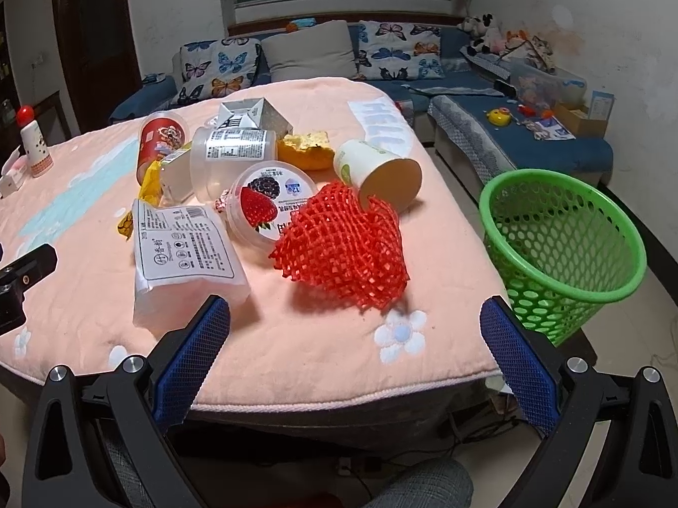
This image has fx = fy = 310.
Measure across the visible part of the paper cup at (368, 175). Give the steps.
Physical size ~ 9.7 cm
Endpoints: (333, 162), (417, 194)
Size in the image = sqrt((417 - 333)**2 + (194 - 162)**2) = 90 px
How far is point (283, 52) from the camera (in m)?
1.867
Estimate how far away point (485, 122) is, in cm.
129.9
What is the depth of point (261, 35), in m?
1.911
